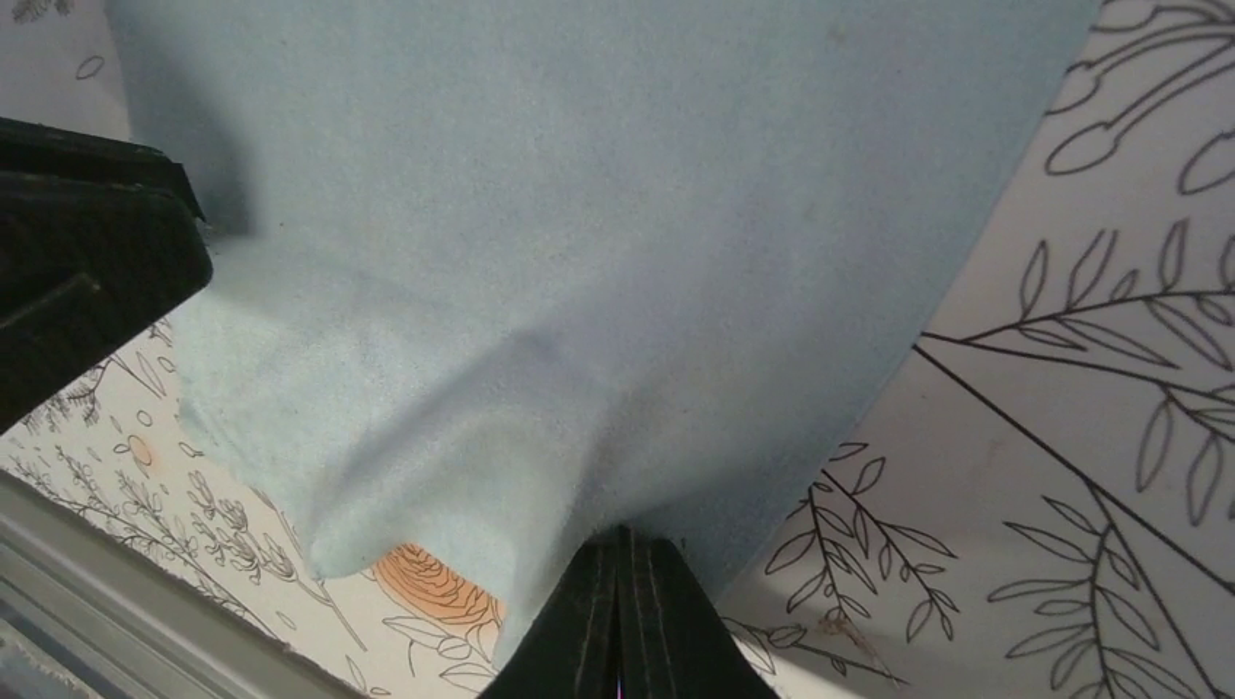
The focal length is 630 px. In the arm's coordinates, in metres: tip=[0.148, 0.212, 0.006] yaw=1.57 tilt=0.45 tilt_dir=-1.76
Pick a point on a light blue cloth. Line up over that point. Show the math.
Light blue cloth: pixel (597, 219)
Going straight down, the gripper lands at: (638, 569)
Offset right in the image: about -0.004 m
Offset up in the image: about 0.054 m
Image right, in the arm's axes = (cos(yaw), sin(yaw)) = (cos(1.57), sin(1.57)) = (0.001, 1.000)
Image up, in the arm's axes = (-sin(yaw), cos(yaw)) = (-1.000, 0.001)
Move = offset right * image right + offset up * image up = -0.004 * (0.001, 1.000) + 0.054 * (-1.000, 0.001) = (-0.054, -0.004) m
Goal = tip + move = (0.148, 0.212) + (-0.054, -0.004) = (0.094, 0.208) m
Distance to move = sqrt((-0.054)^2 + (-0.004)^2) = 0.054 m
Lined up before moving (within 0.02 m)? 0.054 >= 0.02, so no
